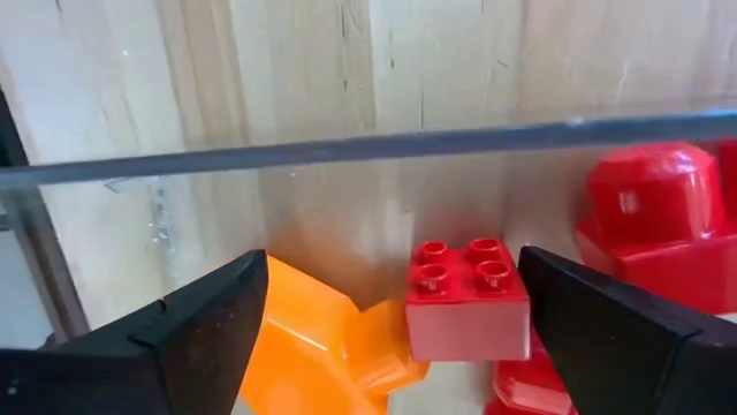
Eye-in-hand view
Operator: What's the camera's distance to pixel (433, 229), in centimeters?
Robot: approx. 12.9 centimeters
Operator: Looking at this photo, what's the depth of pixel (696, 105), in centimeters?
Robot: approx. 10.4 centimeters
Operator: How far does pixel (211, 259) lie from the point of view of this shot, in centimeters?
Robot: approx. 14.8 centimeters
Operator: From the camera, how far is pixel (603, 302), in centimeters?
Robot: approx. 7.5 centimeters
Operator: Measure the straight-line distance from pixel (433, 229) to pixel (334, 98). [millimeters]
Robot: approx. 55 millimeters
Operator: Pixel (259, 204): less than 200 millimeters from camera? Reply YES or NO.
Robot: YES
